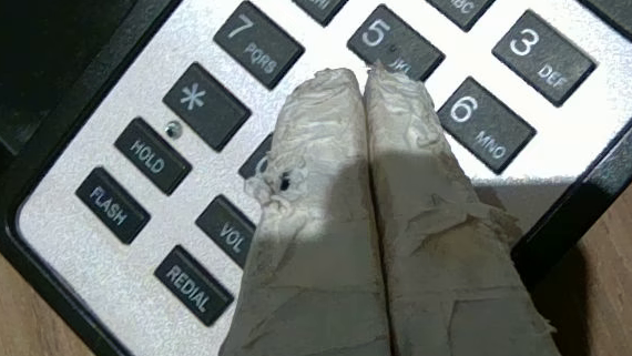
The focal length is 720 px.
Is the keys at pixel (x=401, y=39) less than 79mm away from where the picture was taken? Nope.
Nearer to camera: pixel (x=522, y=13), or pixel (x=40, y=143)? Closer: pixel (x=522, y=13)
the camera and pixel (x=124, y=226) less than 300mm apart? Yep.
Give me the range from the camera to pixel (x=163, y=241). I'd say 135mm.
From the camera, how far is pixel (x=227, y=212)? Depth: 131mm.
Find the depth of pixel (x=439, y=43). Maybe 124mm.
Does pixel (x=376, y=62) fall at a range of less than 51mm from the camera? Nope.
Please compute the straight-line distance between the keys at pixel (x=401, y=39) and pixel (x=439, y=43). About 7mm apart.
